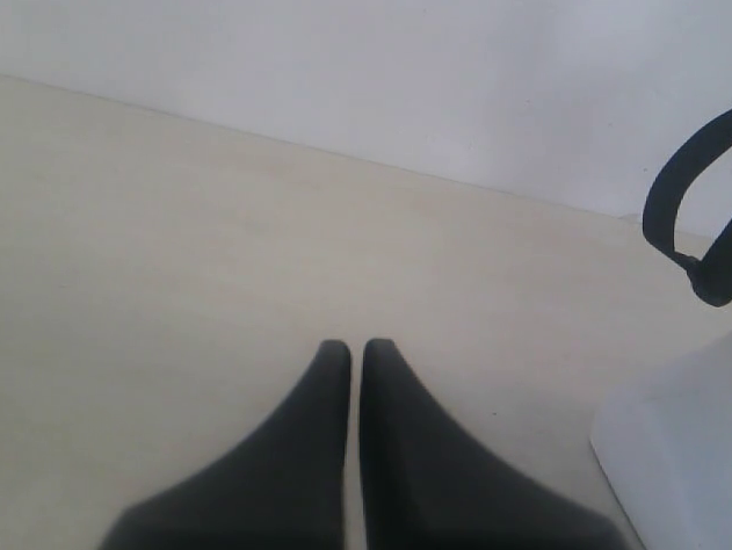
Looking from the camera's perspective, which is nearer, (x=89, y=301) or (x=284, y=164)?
(x=89, y=301)

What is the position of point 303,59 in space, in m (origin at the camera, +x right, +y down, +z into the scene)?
(-0.070, -0.241, 0.630)

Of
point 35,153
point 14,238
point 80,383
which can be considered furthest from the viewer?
point 35,153

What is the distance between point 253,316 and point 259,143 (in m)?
0.324

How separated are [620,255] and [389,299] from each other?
0.333 m

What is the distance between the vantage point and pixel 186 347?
386 mm

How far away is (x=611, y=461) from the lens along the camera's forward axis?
392 millimetres

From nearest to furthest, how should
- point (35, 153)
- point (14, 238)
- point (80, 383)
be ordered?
point (80, 383) < point (14, 238) < point (35, 153)

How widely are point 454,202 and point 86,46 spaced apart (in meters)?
0.447

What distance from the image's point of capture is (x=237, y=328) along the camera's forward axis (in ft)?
1.348

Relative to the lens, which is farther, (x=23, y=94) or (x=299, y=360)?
(x=23, y=94)

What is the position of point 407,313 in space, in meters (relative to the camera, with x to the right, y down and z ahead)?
(0.035, 0.032, 0.475)

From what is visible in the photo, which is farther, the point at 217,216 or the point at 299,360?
the point at 217,216

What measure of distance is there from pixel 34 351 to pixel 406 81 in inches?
18.32

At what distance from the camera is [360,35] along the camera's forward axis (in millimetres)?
614

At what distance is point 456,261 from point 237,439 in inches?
11.86

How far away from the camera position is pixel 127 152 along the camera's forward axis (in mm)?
590

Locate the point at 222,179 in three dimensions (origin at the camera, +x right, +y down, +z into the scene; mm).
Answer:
(-150, -100, 590)

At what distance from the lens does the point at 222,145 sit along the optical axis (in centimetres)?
65.5

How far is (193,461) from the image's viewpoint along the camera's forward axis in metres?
0.320

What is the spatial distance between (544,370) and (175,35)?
0.510 metres

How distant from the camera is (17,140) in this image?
1.835 ft

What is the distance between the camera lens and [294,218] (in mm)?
555
